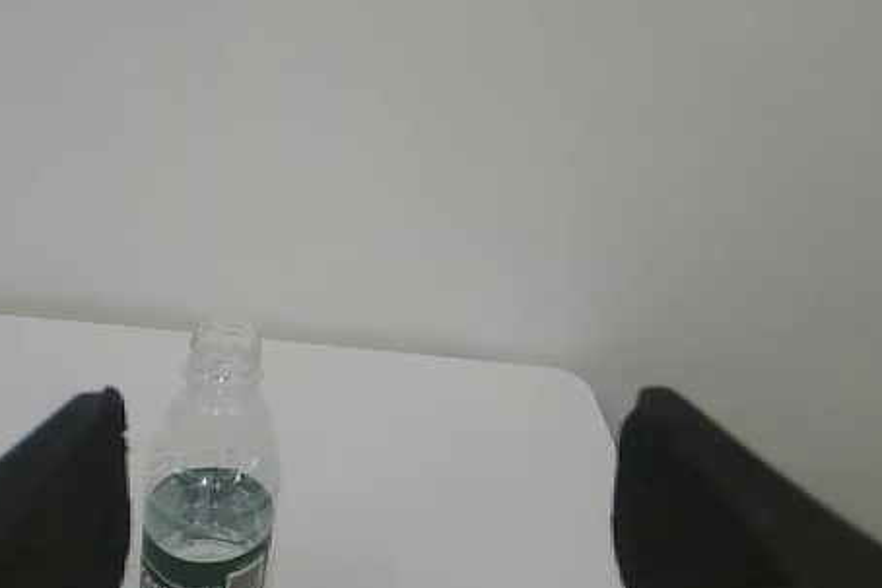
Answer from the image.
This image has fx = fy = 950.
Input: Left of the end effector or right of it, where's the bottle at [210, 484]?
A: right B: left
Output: B
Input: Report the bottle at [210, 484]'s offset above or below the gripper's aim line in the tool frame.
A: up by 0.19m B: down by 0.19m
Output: B
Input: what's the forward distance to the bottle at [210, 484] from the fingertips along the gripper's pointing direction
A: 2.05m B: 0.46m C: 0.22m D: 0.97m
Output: C
